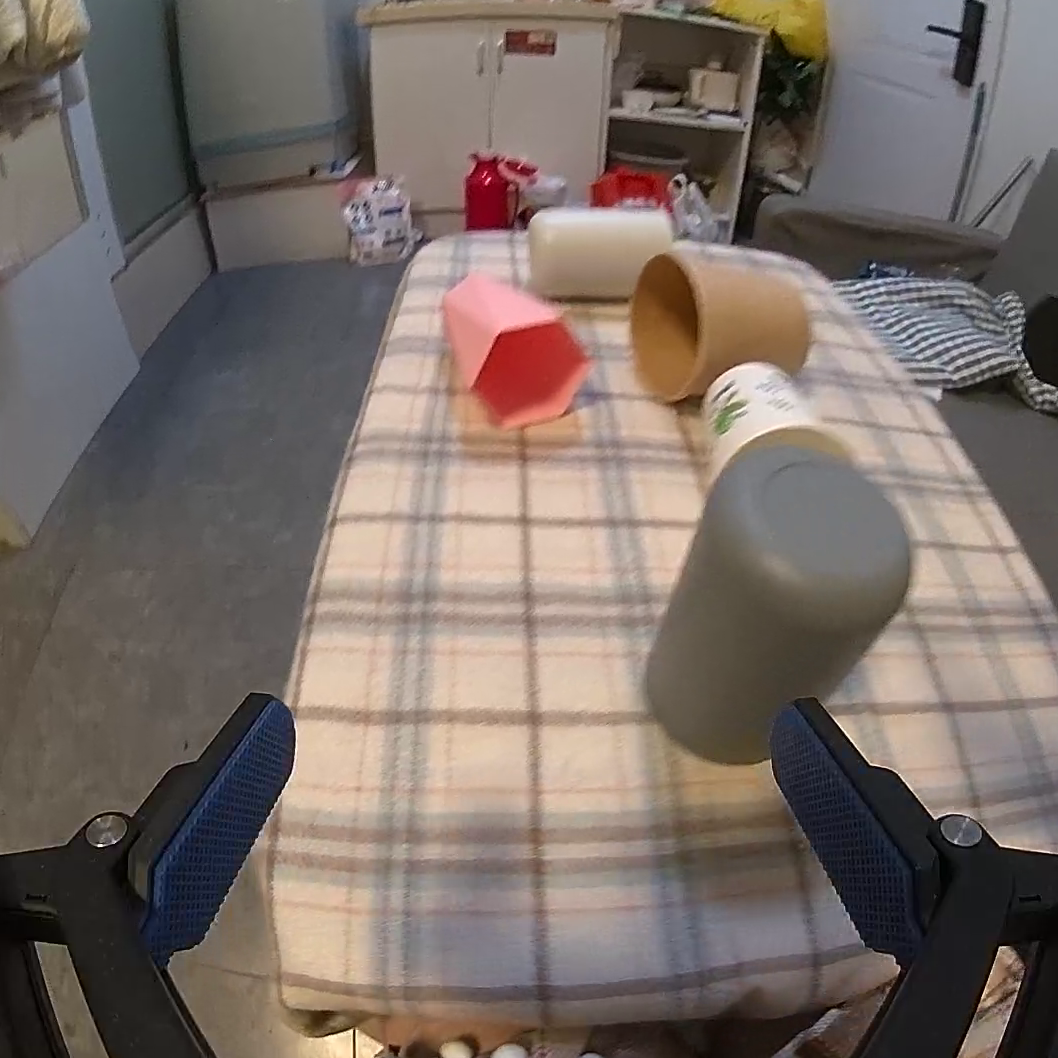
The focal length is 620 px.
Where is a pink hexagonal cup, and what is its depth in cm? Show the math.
Position in the image: (517, 353)
Endpoints: (462, 377), (561, 316)
Span in the image = sqrt((561 - 462)**2 + (377 - 316)**2) = 116 px
True span ~ 6.2 cm
Distance = focal length * true span / span in the image = 620 * 6.2 / 116 = 33.1 cm
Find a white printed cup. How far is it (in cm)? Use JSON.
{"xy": [751, 407], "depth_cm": 26.8}
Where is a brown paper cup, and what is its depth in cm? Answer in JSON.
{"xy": [706, 313], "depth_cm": 30.9}
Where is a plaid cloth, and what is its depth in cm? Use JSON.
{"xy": [490, 841], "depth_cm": 19.3}
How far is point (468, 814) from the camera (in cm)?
19.9
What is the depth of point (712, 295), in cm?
31.1
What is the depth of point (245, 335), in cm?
143.8
